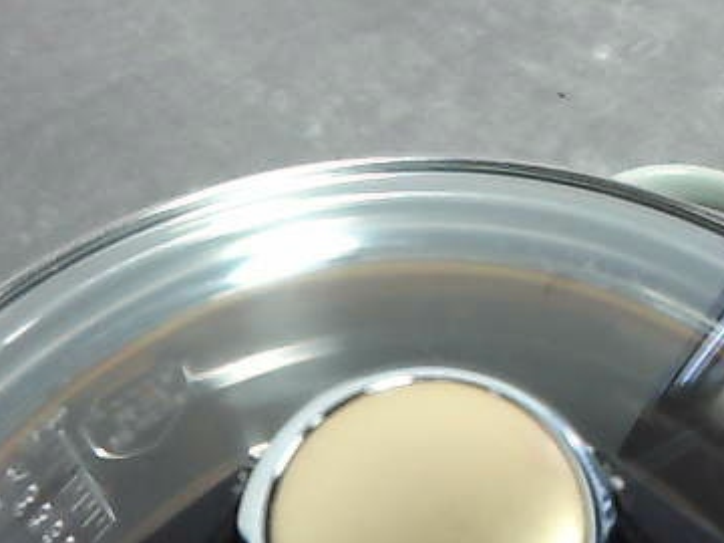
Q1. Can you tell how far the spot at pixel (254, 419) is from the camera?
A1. approx. 17.4 cm

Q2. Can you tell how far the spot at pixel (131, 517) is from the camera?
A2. approx. 16.7 cm

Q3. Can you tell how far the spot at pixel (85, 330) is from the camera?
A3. approx. 17.4 cm

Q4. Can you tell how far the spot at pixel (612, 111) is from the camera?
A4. approx. 43.8 cm

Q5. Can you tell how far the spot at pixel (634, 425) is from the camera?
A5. approx. 16.7 cm

